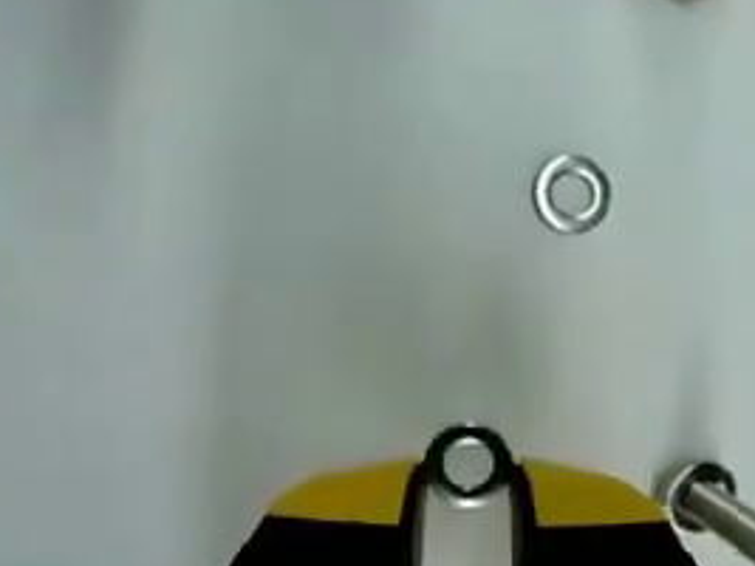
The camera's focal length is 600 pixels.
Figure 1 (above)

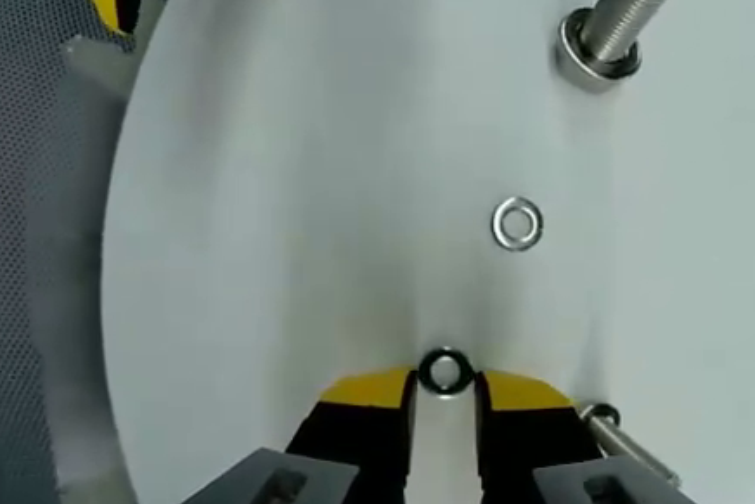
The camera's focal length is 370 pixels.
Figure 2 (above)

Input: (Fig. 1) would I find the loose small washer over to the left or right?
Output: right
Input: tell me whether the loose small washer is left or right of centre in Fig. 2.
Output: right
